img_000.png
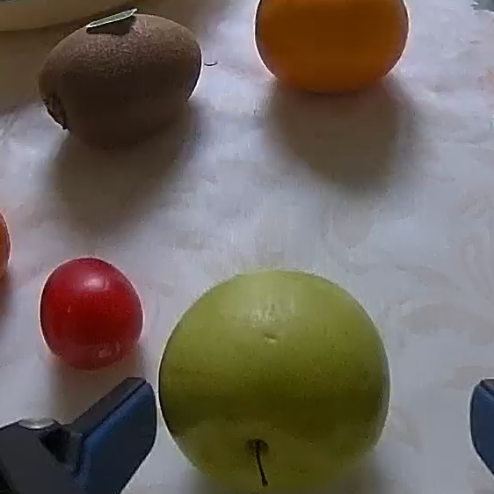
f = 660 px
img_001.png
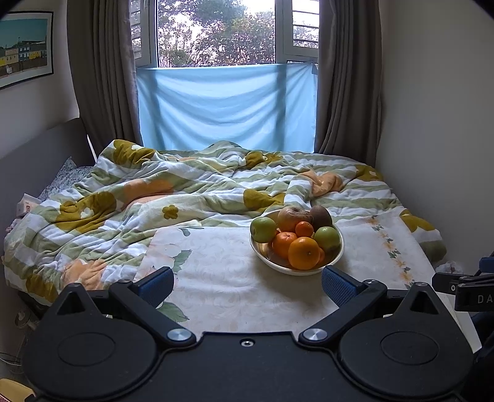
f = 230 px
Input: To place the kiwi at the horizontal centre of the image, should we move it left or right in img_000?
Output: right
